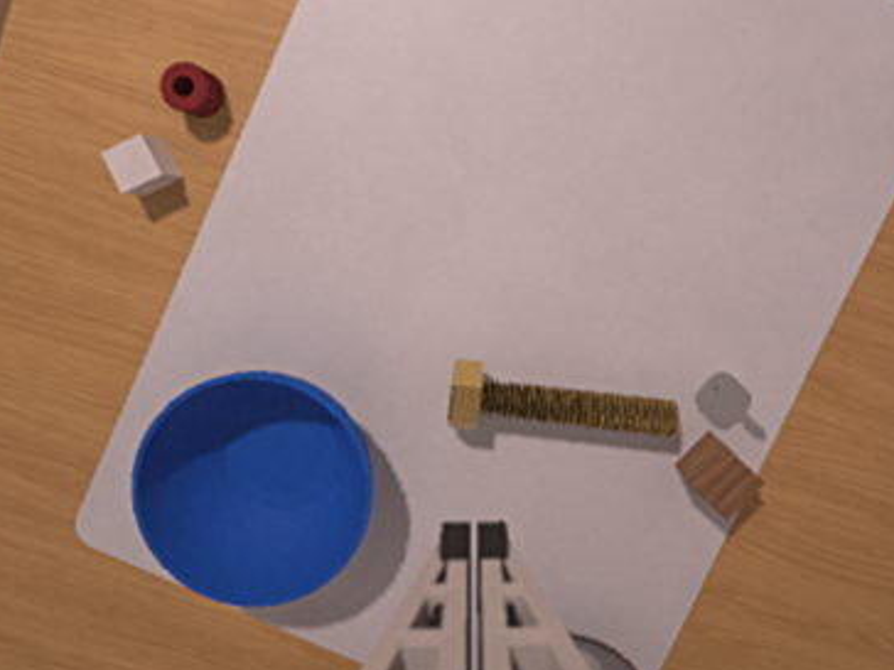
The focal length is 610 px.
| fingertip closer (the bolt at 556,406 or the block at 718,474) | the bolt |
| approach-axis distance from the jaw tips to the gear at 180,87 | 206 mm |
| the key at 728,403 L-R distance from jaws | right: 136 mm |
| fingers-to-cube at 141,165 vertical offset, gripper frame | up: 81 mm |
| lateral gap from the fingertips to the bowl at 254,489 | left: 117 mm |
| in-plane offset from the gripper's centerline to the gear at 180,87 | left: 147 mm, up: 121 mm |
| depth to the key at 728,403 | 325 mm |
